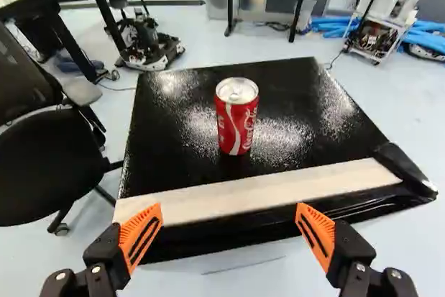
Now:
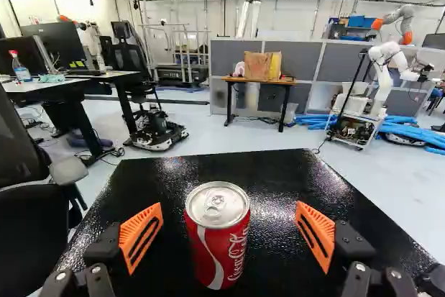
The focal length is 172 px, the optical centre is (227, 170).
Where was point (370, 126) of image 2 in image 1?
[394, 33]
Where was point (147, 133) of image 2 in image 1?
[139, 49]
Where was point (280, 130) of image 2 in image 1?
[291, 39]
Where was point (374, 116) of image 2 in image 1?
[402, 20]
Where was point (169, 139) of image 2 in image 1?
[164, 57]
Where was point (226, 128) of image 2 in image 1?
[228, 39]
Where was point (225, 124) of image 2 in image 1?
[226, 34]
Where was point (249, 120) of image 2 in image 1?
[254, 27]
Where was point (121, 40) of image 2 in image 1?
out of view
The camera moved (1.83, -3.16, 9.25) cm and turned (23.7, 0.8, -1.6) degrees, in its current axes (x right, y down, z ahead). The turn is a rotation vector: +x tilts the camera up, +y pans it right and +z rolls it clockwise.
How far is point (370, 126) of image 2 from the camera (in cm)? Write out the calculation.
Match in image 1: (394, 33)
Lens distortion: too large to triangulate
Depth by eye ~ 214.9 cm
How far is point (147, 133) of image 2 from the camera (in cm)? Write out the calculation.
Match in image 1: (139, 49)
Lens distortion: small
Corrected for the turn = (139, 49) rotated by (-23.7, -0.8, 1.6) degrees = (153, 133)
Parallax in x = 153 - 147 = 6 px, too small to triangulate
Depth by eye ~ 205.9 cm
